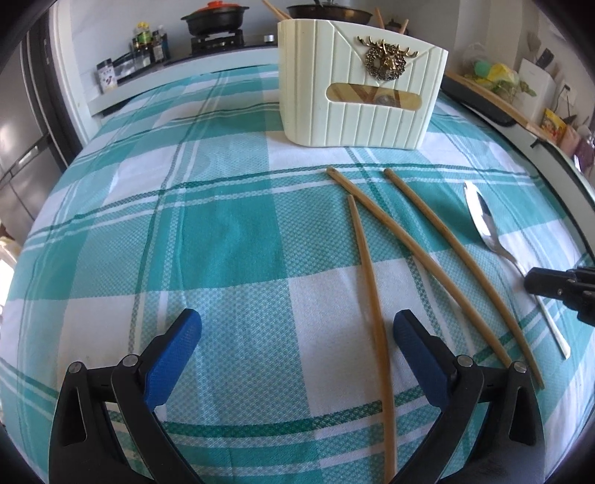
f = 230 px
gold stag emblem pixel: column 386, row 57
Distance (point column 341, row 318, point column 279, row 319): 3 cm.
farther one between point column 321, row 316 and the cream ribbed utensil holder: The cream ribbed utensil holder.
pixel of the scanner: No scanner in this image.
